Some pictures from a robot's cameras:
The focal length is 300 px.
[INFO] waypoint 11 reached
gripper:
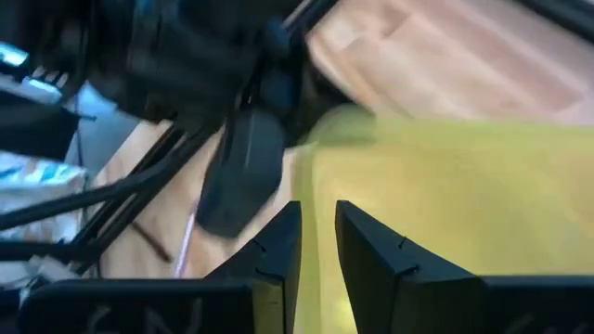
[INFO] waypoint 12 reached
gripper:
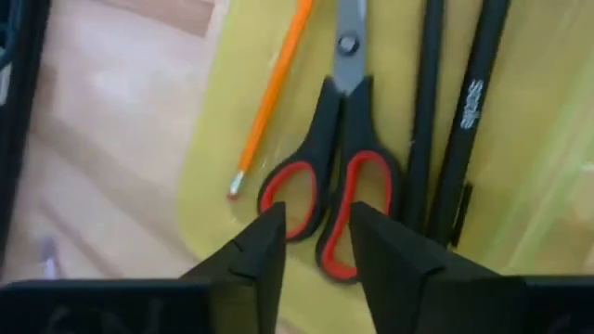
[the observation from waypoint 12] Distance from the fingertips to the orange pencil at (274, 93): 8.7 cm.
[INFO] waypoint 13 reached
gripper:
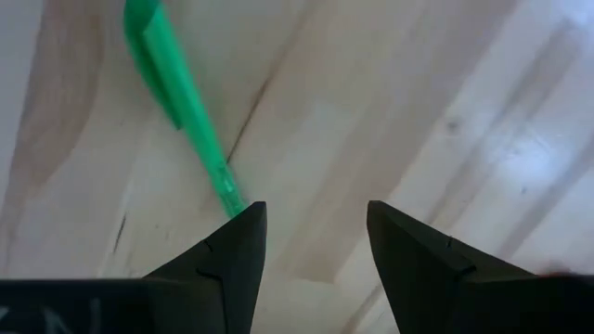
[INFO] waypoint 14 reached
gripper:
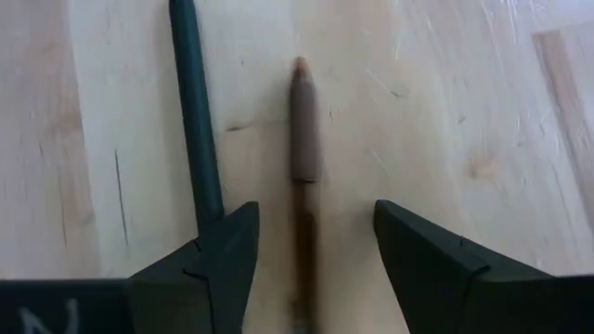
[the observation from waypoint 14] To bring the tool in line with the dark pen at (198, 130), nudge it left.
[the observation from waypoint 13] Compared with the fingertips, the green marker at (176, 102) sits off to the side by 6.6 cm left.
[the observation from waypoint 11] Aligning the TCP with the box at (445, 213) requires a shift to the right.
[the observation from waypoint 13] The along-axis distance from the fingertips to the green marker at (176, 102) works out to 4.6 cm.
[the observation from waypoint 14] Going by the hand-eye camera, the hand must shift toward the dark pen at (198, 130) up.
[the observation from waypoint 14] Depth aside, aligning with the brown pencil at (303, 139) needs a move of 0.7 cm left and 2.5 cm up.
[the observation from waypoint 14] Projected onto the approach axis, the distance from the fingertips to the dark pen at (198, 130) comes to 1.8 cm.
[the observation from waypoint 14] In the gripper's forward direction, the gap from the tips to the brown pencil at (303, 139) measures 1.7 cm.
